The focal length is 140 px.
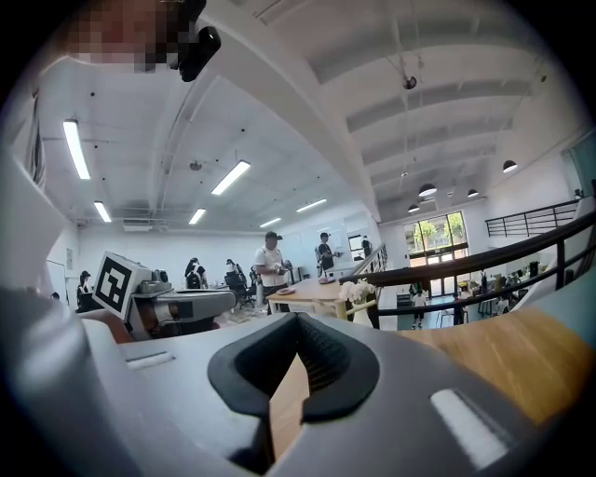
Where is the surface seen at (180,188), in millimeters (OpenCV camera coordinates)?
(-3380, -1532, 3191)

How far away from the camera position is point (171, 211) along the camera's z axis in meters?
3.901

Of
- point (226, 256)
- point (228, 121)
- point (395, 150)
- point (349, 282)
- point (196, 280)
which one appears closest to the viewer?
point (349, 282)

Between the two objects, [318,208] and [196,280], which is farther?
[318,208]

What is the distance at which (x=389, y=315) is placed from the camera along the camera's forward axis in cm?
68.1

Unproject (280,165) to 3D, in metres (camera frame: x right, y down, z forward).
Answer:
(-0.478, -2.075, 3.517)

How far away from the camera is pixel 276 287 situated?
2.091 m

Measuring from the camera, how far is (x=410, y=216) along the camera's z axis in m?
5.458

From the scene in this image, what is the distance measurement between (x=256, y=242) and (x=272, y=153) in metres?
4.416

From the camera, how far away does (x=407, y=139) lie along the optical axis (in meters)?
2.760

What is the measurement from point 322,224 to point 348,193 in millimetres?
1606

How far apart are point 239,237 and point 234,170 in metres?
4.334

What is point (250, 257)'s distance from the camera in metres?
6.219

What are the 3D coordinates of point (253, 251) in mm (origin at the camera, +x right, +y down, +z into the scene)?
(-2079, 417, 6384)

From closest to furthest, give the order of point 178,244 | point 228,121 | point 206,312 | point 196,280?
point 206,312 < point 228,121 < point 196,280 < point 178,244

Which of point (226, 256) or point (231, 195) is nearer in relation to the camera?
point (231, 195)

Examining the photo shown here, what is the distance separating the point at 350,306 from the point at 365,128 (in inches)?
139.25

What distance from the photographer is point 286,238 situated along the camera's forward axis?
6375mm

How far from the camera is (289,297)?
5.020 ft

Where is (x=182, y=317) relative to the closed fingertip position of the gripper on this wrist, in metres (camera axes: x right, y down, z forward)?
(-0.129, 0.035, 0.020)

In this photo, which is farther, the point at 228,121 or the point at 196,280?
the point at 196,280

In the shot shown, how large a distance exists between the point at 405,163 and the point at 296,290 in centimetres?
514.4

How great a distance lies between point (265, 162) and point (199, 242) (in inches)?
153.32

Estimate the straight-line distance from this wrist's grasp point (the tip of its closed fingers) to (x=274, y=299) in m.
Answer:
1.653

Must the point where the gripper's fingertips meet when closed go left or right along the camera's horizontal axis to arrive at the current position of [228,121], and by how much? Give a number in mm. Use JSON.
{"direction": "left", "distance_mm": 1210}

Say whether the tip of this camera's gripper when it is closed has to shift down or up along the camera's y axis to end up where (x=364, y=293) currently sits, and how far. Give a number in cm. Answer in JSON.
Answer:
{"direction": "down", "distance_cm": 15.6}

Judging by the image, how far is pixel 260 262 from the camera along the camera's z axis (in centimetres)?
203.5
